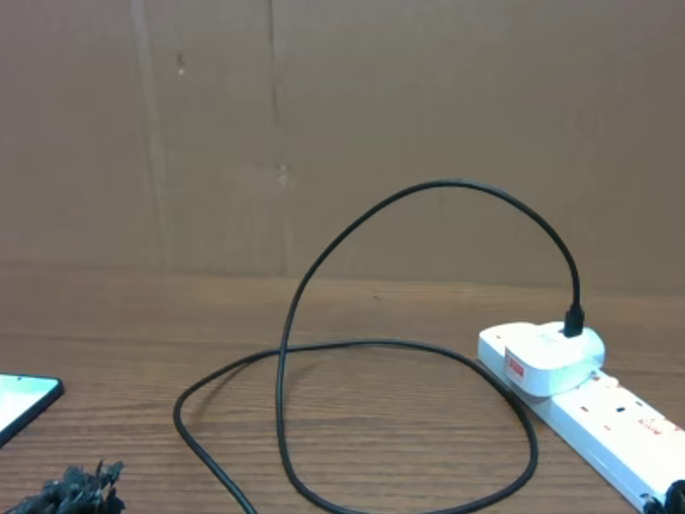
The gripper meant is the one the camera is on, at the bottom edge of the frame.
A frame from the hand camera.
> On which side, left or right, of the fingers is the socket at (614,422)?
right
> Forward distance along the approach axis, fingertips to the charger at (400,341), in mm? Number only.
376
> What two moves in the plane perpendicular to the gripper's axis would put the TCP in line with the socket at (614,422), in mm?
144 to the right; 151 down
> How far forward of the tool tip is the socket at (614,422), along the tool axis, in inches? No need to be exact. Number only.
9
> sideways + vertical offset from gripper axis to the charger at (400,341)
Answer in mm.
2 to the right; 171 down
